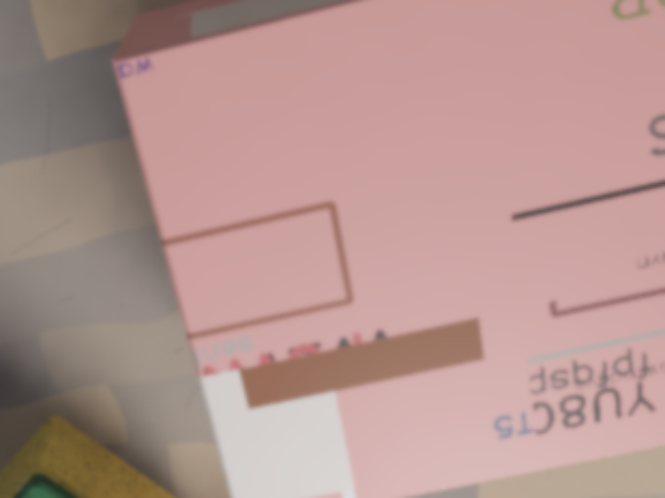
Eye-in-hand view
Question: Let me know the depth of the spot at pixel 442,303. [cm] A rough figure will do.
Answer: 19 cm

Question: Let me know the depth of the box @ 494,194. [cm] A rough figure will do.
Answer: 18 cm

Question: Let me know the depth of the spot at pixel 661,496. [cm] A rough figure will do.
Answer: 32 cm

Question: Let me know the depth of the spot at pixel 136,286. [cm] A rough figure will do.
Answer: 27 cm

